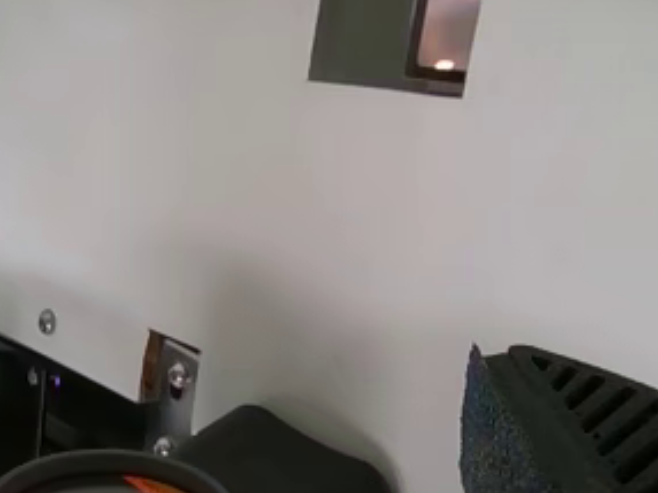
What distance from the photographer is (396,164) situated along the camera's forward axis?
13.38 inches

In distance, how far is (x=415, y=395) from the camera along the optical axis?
1.100ft

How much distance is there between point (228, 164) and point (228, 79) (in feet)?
0.120

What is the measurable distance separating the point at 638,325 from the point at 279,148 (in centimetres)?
16.1

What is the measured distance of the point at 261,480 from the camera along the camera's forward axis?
327 millimetres

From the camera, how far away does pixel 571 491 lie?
0.282 feet

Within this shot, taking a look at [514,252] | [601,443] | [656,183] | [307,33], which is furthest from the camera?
[307,33]

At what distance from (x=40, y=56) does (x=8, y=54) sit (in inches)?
1.44

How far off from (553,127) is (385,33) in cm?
7.8

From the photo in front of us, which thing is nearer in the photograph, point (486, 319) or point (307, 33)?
point (486, 319)

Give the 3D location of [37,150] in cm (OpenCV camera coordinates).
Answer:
(-16.3, -5.4, 49.5)

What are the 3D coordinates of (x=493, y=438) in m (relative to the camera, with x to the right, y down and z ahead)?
(0.019, 0.022, 0.105)

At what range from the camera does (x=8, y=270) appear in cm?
51.9

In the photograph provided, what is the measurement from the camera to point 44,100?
490 millimetres

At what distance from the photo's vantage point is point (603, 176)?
0.953 feet

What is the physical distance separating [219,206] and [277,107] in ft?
0.174

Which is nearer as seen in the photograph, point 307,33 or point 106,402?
point 307,33

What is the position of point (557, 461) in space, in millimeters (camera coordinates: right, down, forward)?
(22, 21, 91)

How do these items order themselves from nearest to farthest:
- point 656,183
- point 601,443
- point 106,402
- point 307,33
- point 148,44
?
1. point 601,443
2. point 656,183
3. point 307,33
4. point 148,44
5. point 106,402

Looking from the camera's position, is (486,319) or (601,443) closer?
(601,443)

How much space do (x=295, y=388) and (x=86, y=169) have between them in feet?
0.580

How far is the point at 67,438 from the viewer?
50.2 cm

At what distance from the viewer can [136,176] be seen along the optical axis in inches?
17.27
